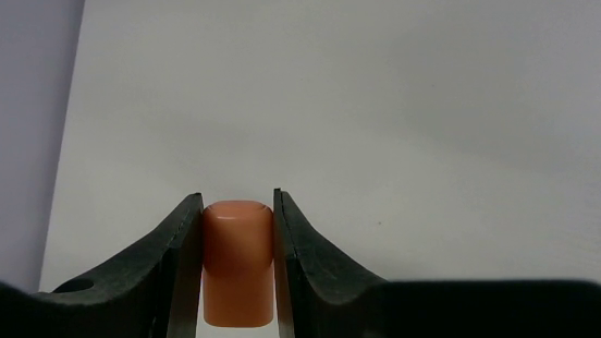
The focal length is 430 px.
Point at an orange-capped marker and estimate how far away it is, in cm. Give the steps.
Location: (238, 274)
Endpoints: (237, 201), (237, 326)
Size in the image = 326 - 201 = 125 px
True size ≈ 4.1 cm
Depth = focal length × true size / size in the image = 430 × 4.1 / 125 = 14.1 cm
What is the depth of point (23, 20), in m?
0.61
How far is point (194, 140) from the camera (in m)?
0.43
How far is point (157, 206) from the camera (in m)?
0.46
